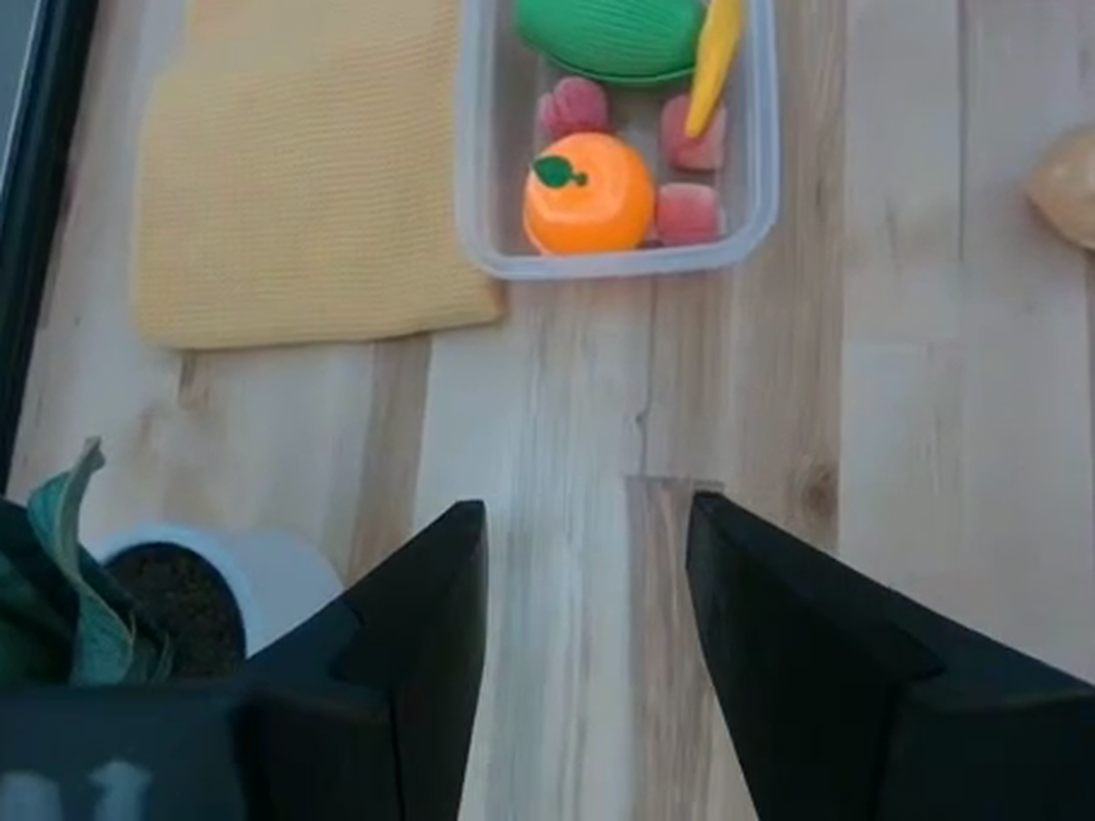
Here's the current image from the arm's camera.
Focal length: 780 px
Estimate the width of the orange toy fruit at <590, 196>: is it below 4.6 inches? Answer in JSON. -> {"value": true}
If the small pink toy fruit at <687, 220> were picked up and set down at the container at <506, 75>, which way would it have moved across the image: left or right? Answer in JSON. -> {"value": "left"}
Relative to the orange toy fruit at <590, 196>, where is the small pink toy fruit at <687, 220> along the camera's left/right, up/down and forward/back axes? Report lengths in inches. Positive means left and down and forward. Answer in JSON. -> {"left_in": -1.6, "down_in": 0.2, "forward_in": 0.6}
The container at <506, 75> won't move. To reach it, does the small pink toy fruit at <687, 220> go up or down in the image? Answer in JSON. -> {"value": "up"}
